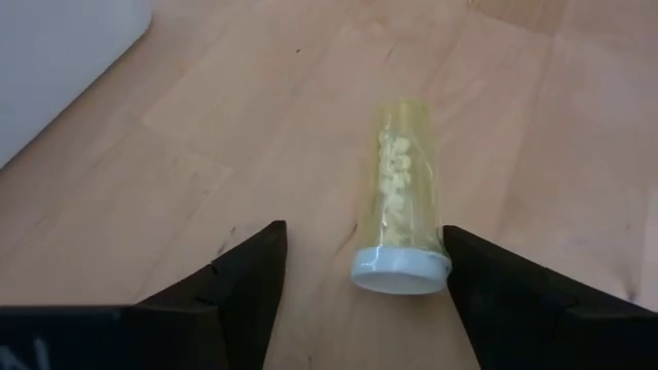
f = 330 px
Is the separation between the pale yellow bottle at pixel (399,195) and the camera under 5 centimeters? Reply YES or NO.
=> NO.
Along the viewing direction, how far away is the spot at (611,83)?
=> 13.2 centimeters from the camera.
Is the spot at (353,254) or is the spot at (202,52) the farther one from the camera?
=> The more distant is the spot at (202,52).
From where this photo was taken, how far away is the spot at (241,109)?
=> Close to 11.7 centimeters.
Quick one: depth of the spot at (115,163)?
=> 10.6 centimeters, roughly.
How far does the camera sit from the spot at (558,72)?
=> Roughly 13.4 centimeters.
